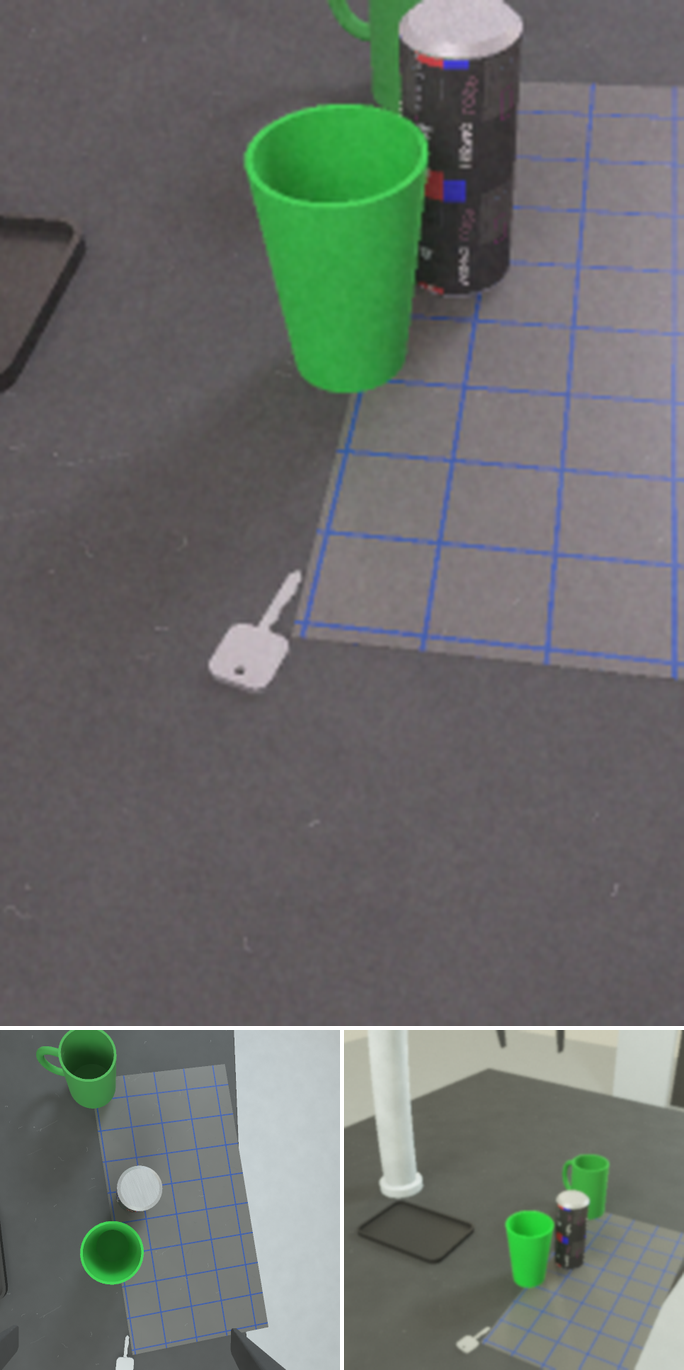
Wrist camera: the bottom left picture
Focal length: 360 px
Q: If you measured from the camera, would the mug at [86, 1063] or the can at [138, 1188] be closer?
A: The can.
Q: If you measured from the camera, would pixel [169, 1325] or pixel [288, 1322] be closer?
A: Pixel [169, 1325].
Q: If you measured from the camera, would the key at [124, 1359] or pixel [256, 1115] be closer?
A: The key at [124, 1359].
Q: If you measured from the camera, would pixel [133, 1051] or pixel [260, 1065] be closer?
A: Pixel [133, 1051].
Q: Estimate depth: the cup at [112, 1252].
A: 536 mm.
